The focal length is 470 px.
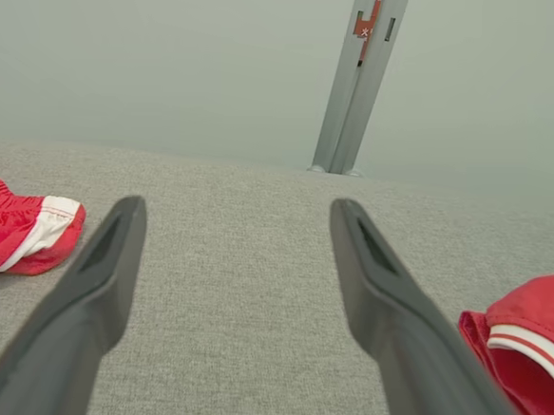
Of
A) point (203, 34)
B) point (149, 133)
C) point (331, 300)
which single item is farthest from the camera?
point (149, 133)

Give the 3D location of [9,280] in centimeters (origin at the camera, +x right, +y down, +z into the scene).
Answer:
(-16.0, 4.4, 26.2)

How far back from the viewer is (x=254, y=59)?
71.0 cm

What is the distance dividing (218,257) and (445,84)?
23.37 inches

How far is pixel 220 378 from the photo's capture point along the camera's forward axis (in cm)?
24.1

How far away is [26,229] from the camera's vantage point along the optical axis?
0.883 feet

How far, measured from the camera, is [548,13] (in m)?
0.73

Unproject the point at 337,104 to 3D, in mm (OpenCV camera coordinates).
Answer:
(98, -168, 768)

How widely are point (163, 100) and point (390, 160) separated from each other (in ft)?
1.31

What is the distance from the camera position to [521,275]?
0.38 meters

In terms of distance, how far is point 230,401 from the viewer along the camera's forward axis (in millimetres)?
231

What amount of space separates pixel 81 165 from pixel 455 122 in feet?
2.07

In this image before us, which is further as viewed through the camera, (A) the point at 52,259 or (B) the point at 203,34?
(B) the point at 203,34

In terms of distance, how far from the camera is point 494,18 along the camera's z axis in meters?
0.72

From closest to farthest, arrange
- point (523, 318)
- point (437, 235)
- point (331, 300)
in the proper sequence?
point (523, 318) < point (331, 300) < point (437, 235)

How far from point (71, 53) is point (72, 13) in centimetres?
5.9

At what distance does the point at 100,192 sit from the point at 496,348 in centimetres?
29.4

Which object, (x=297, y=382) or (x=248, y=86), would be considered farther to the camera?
(x=248, y=86)

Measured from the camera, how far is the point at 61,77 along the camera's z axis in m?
0.68

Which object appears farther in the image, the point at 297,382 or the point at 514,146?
the point at 514,146

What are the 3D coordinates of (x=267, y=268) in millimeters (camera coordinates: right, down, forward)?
(-7, 41, 321)

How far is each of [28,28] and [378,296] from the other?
733 millimetres

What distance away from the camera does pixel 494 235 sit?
438 millimetres
